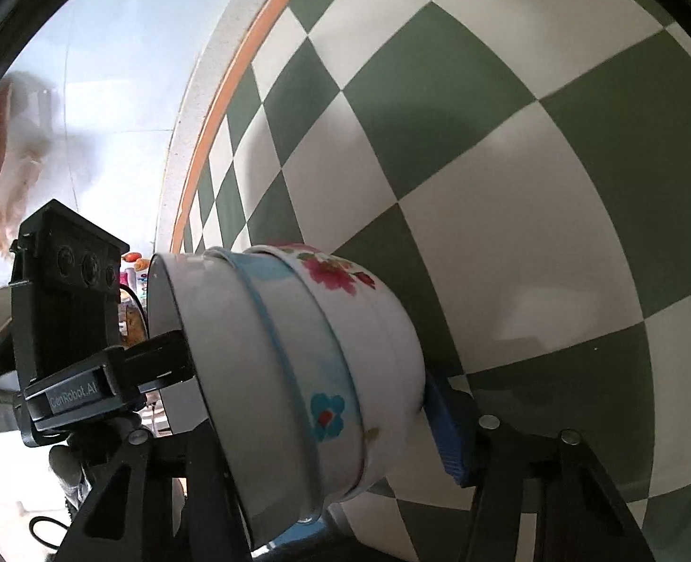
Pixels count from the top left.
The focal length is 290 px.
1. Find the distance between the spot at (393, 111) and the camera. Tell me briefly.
Maybe 11.1 cm.
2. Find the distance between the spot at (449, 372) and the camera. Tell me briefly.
Maybe 10.8 cm.
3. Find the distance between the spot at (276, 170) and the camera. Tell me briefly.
Maybe 18.9 cm.
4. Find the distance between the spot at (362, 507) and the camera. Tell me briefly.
Maybe 16.9 cm.
